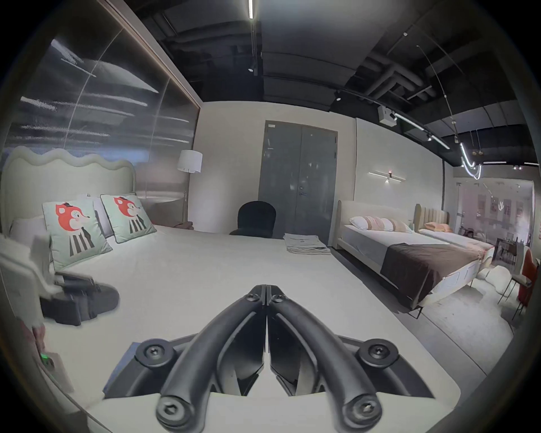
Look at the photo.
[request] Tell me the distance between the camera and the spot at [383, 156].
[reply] 279 cm or so.
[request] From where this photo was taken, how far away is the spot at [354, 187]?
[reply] That's 288 cm.
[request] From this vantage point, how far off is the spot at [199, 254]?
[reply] 85 cm from the camera.
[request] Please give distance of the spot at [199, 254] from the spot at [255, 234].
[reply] Straight line: 97 cm.
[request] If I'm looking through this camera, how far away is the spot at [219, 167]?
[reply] It's roughly 274 cm from the lens.
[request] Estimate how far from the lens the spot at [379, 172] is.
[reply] Approximately 283 cm.
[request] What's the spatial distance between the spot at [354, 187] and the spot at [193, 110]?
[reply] 349 cm or so.
